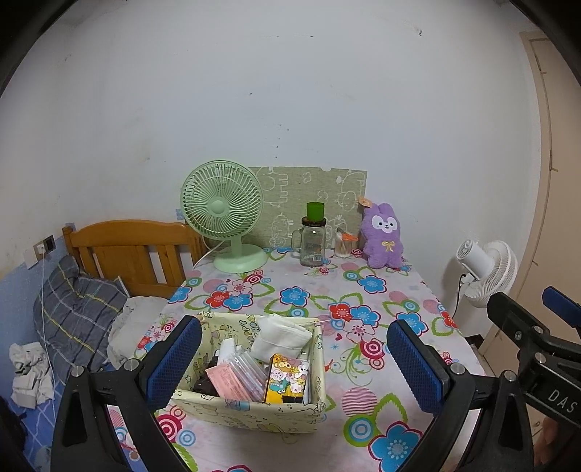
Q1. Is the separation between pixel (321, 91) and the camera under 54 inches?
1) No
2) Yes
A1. 2) Yes

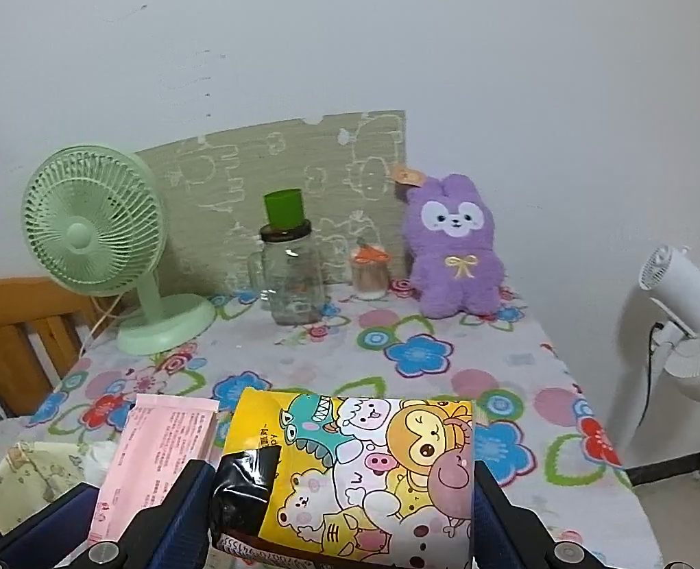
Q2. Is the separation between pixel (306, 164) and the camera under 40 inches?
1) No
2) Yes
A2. 2) Yes

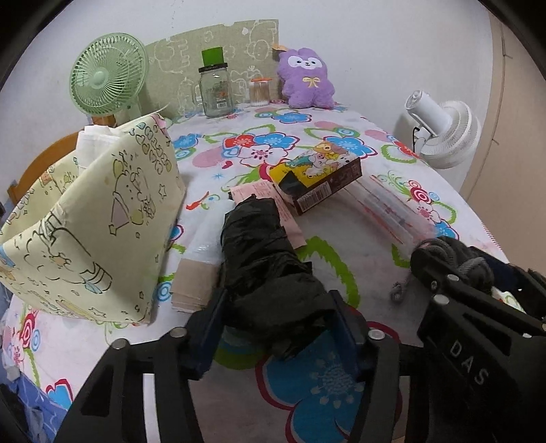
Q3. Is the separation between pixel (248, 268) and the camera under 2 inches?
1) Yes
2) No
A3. 2) No

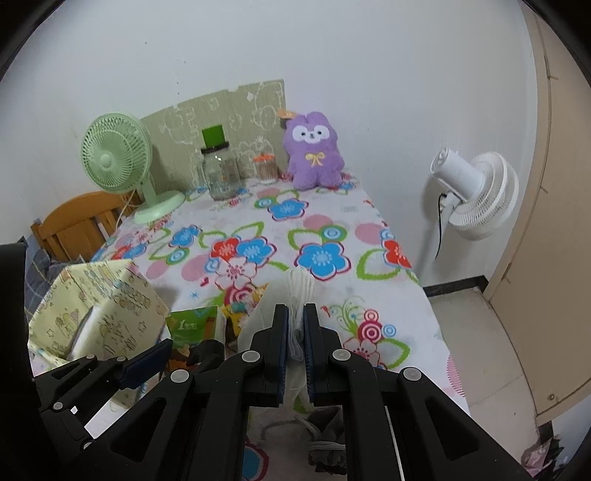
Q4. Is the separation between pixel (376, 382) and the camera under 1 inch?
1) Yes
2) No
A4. 2) No

